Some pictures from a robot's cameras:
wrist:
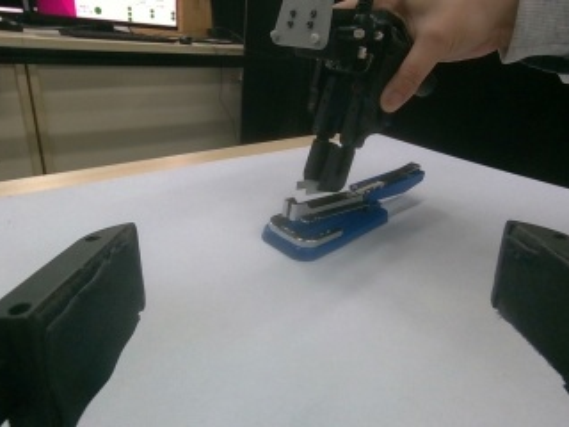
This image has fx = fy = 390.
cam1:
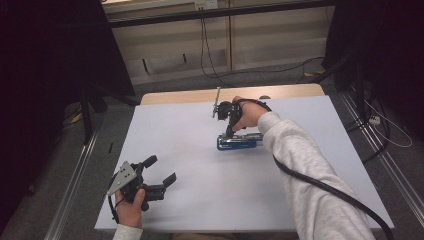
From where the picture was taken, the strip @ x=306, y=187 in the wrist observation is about 33.1cm away.
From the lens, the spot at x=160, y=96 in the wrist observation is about 148.4cm away.
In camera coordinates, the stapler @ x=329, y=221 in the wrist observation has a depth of 33.9cm.
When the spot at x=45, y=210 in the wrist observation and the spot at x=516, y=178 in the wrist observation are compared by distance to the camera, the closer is the spot at x=45, y=210 in the wrist observation.
